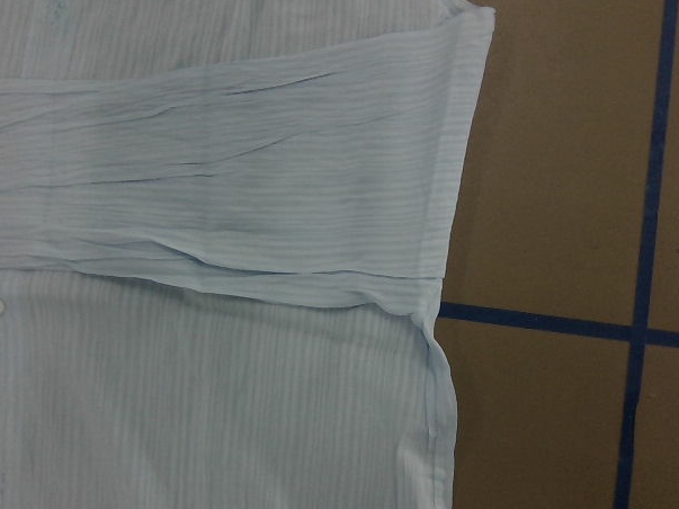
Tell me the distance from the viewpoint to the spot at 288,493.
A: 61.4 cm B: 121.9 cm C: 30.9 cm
C
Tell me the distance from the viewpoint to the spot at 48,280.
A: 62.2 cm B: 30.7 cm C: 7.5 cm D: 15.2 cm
B
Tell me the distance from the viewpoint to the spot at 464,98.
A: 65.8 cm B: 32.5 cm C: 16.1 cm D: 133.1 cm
B
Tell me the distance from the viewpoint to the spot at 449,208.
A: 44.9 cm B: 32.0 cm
B
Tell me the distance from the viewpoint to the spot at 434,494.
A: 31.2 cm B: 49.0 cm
A
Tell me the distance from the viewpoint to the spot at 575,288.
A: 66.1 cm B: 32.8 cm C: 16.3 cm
B
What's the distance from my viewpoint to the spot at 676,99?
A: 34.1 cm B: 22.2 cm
A
